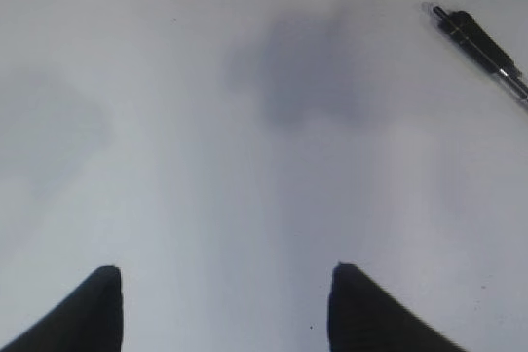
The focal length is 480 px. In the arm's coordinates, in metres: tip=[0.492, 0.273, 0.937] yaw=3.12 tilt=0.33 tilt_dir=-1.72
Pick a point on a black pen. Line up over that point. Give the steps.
Black pen: pixel (460, 25)
Where the gripper would land: (209, 216)
Gap right in the image ≈ 0.143 m
Gap up in the image ≈ 0.111 m
Image right, in the arm's axes = (cos(yaw), sin(yaw)) = (cos(3.12), sin(3.12)) = (-1.000, 0.022)
Image up, in the arm's axes = (-sin(yaw), cos(yaw)) = (-0.022, -1.000)
Move = gap right × image right + gap up × image up = 0.143 × (-1.000, 0.022) + 0.111 × (-0.022, -1.000) = (-0.145, -0.108) m
Goal = tip + move = (0.492, 0.273) + (-0.145, -0.108) = (0.347, 0.165) m
Length of the move = √((-0.145)² + (-0.108)²) = 0.181 m
Lined up before the move (within 0.02 m)? 0.181 ≥ 0.02, so no
